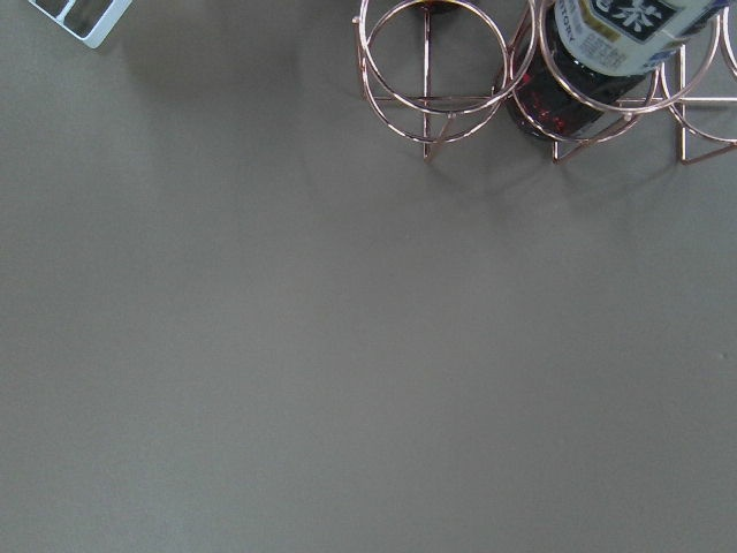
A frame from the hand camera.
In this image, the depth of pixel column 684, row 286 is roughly 14.6 inches.
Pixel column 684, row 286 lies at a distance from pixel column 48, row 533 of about 18.9 inches.
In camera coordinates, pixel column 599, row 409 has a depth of 14.6 inches.
